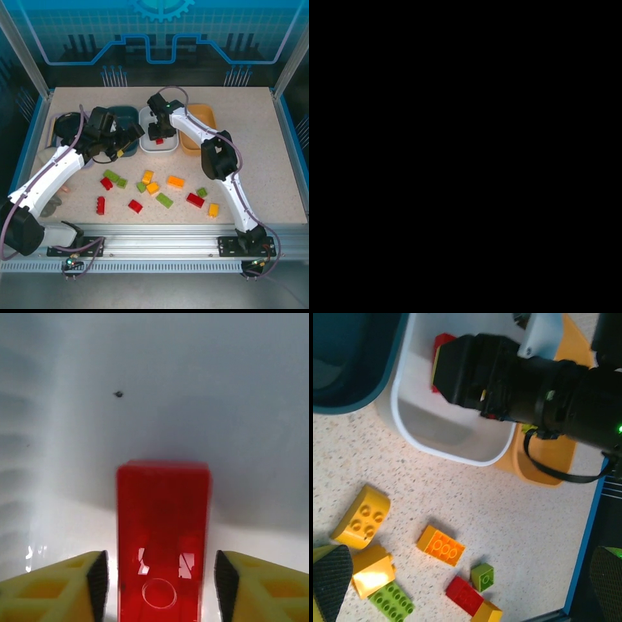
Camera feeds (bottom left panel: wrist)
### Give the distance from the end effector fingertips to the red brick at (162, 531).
1.4 centimeters

